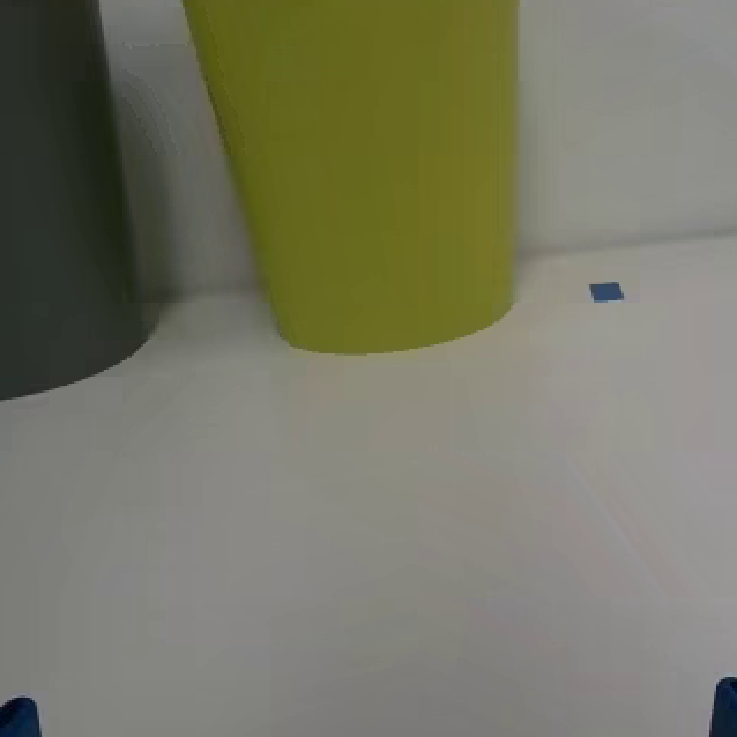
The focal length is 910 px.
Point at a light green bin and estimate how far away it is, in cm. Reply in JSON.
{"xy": [363, 105], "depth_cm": 46.5}
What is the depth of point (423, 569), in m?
0.33
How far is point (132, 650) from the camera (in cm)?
30.8
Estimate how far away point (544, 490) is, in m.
0.37
